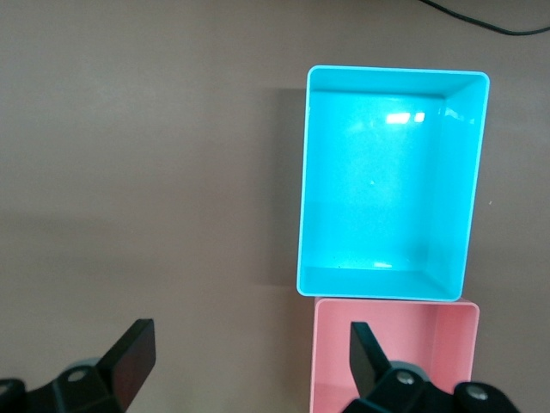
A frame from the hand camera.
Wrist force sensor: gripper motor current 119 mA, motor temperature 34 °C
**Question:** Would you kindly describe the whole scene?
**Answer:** An empty bright blue bin sits on a smooth greyish-brown surface, with a pink bin just below it in the view. Two black gripper fingers reach in from the bottom edge, one of them in front of the pink bin. A thin dark cable curves across the top right corner.

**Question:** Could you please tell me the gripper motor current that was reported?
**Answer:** 119 mA

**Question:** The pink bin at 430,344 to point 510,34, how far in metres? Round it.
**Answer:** 0.54

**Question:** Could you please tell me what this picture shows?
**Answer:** It shows a bright blue bin and a pink bin next to each other on a plain greyish-brown surface, with black gripper fingers at the bottom edge.

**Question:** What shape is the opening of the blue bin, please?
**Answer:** Rectangular, with rounded corners

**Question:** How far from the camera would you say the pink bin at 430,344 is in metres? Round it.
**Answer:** 0.60

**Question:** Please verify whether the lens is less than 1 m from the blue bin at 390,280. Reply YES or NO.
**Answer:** YES.

